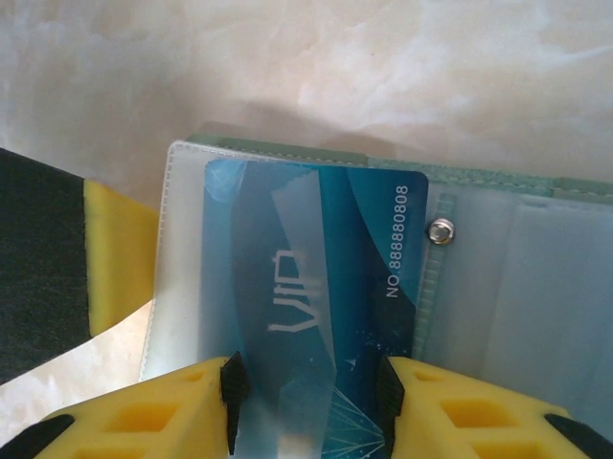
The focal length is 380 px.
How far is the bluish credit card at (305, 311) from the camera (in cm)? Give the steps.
True size ~ 5.6 cm
Edges: (202, 307), (414, 317)
Apparent size = sqrt((414 - 202)**2 + (317 - 307)**2) = 212 px
Distance = focal length * true size / apparent size = 380 * 5.6 / 212 = 10.0 cm
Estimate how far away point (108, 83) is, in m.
0.15
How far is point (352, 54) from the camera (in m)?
0.10
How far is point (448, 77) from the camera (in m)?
0.09
